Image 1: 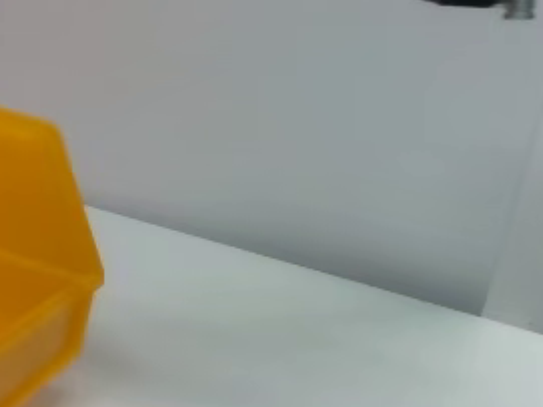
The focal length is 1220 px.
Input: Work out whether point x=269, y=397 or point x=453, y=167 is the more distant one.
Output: point x=453, y=167
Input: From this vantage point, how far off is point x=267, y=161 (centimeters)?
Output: 84.0
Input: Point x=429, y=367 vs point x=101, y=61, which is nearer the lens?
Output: point x=429, y=367
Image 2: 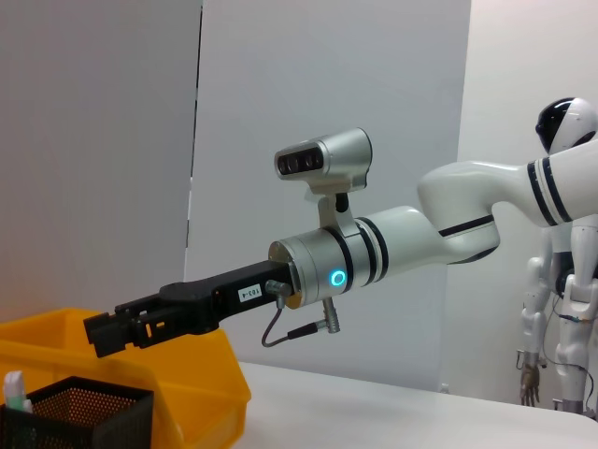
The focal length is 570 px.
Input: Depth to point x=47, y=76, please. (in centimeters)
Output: 57.3
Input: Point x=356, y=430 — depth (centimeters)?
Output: 65.2
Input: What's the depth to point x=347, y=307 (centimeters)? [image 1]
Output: 77.0
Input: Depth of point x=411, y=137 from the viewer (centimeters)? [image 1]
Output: 82.4
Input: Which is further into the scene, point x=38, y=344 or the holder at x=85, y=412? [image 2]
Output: point x=38, y=344
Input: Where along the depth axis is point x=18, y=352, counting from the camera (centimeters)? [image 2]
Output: 46.9
